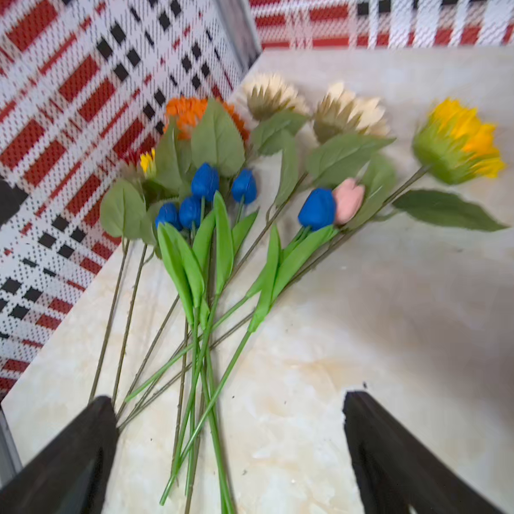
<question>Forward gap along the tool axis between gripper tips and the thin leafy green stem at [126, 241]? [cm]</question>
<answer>approx. 34.5 centimeters</answer>
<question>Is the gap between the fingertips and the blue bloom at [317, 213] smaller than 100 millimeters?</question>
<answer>nope</answer>
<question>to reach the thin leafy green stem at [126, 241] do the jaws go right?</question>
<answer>nope</answer>
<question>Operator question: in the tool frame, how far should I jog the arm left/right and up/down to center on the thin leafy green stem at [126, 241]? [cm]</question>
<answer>left 16.1 centimeters, down 9.8 centimeters</answer>
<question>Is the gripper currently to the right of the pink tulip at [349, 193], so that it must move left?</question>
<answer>nope</answer>
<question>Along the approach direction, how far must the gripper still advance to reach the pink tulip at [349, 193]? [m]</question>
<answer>approx. 0.230 meters</answer>
